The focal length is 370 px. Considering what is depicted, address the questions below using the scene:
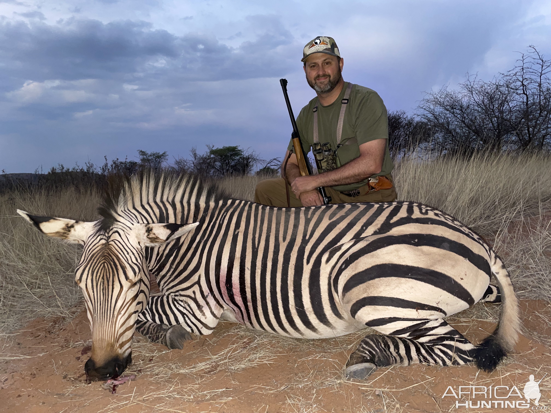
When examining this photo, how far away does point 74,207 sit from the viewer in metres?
7.18

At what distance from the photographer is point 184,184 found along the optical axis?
310 centimetres

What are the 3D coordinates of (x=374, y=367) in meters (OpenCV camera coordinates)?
(0.65, 1.07, 2.44)

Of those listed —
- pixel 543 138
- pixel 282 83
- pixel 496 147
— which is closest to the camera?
pixel 282 83

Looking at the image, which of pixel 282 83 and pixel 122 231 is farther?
pixel 282 83

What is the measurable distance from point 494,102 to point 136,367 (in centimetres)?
1533

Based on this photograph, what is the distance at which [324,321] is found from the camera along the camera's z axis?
2641 millimetres

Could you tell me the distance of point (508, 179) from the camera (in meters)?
7.68

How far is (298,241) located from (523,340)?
188cm

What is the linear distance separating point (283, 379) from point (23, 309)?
10.8ft

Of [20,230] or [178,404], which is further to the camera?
[20,230]

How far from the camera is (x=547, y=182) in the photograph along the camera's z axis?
7871 millimetres

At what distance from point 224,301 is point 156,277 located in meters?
0.70

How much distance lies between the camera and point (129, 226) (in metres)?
2.57

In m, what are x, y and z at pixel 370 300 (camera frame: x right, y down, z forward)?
(0.61, 0.61, 2.37)

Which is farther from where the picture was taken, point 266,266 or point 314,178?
point 314,178

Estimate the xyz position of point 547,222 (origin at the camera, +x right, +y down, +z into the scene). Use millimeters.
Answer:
(4249, 247, 5742)

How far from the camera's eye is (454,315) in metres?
3.34

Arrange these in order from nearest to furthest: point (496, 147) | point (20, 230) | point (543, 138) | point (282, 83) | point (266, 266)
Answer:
point (266, 266) < point (282, 83) < point (20, 230) < point (496, 147) < point (543, 138)

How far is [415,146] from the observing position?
325 inches

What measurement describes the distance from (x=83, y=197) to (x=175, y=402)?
23.0 ft

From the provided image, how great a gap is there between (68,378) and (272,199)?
2.99 m

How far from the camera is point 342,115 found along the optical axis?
163 inches
